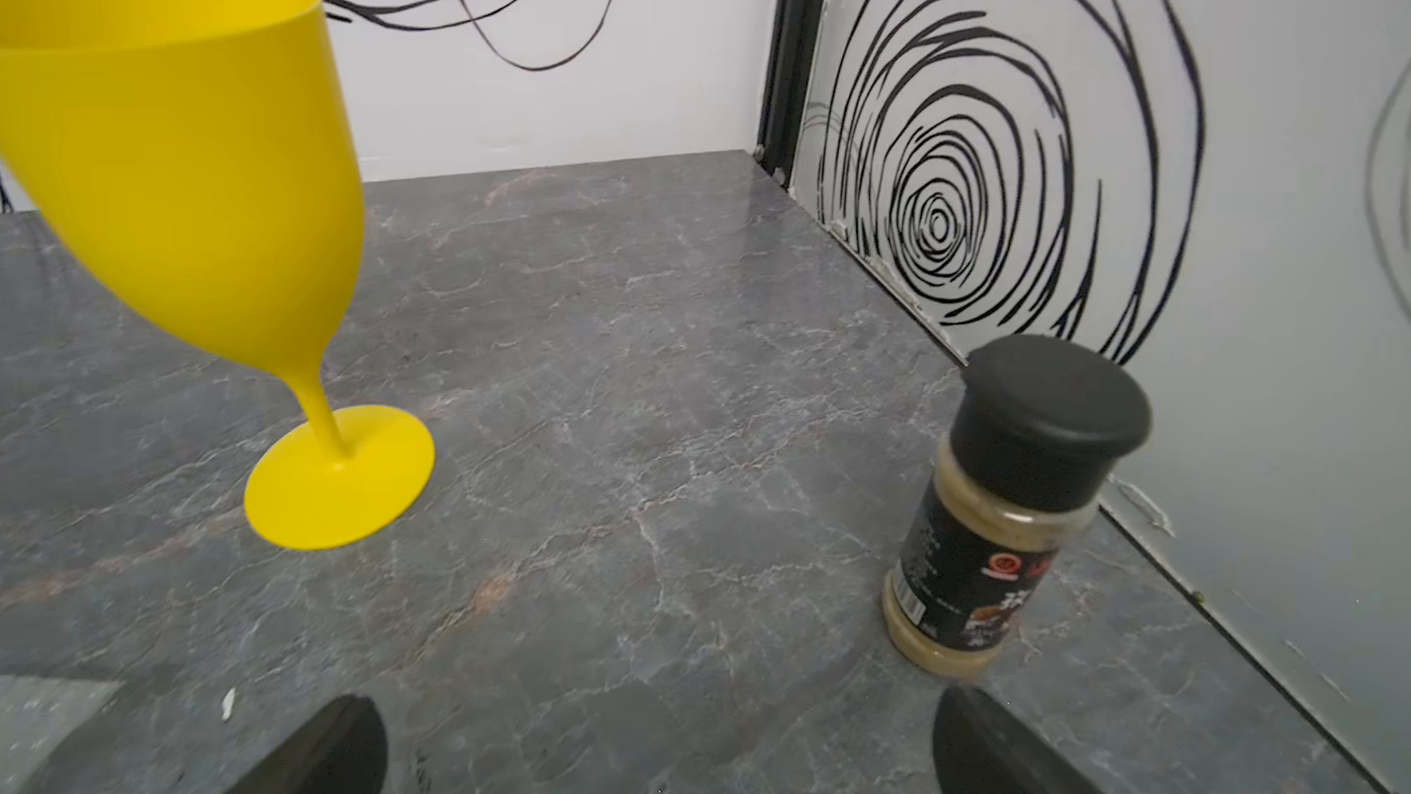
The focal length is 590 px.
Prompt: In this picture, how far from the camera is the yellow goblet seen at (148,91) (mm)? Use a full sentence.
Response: The depth of the yellow goblet seen at (148,91) is 128 mm.

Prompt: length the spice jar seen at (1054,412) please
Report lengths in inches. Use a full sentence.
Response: Judging from the image, the spice jar seen at (1054,412) is about 4.3 in long.

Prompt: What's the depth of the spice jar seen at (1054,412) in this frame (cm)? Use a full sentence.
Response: Measured from the camera, the spice jar seen at (1054,412) is 14.1 cm away.

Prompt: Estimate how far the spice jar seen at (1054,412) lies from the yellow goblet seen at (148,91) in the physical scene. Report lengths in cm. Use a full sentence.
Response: The real-world distance between the yellow goblet seen at (148,91) and the spice jar seen at (1054,412) is approximately 21.5 cm.

